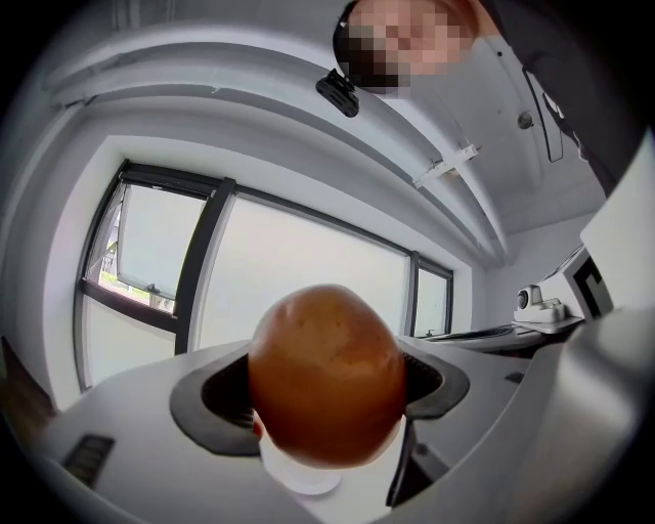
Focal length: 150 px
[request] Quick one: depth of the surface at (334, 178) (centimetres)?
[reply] about 78.5 cm
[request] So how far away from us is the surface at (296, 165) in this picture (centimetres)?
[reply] about 69.7 cm
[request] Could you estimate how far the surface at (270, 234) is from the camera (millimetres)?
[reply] about 944 mm
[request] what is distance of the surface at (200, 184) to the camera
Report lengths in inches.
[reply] about 28.0 in
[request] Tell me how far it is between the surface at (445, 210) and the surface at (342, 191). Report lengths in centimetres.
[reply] about 93.5 cm
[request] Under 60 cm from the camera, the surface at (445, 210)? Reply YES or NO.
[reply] NO
